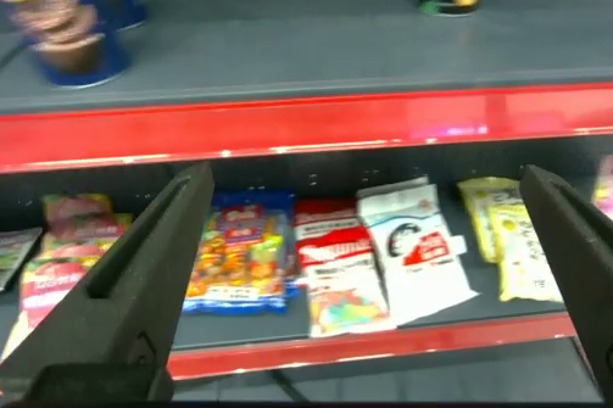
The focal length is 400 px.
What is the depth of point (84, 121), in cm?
28.5
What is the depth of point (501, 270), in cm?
66.1
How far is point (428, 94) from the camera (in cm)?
30.1
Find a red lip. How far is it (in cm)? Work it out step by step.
Position in the image: (340, 122)
Opposite edges: (344, 96), (347, 148)
Span in the image = sqrt((347 - 344)**2 + (148 - 96)**2) = 52 px
Physical span ~ 3.9 cm
Depth = focal length * physical span / span in the image = 400 * 3.9 / 52 = 30.0 cm
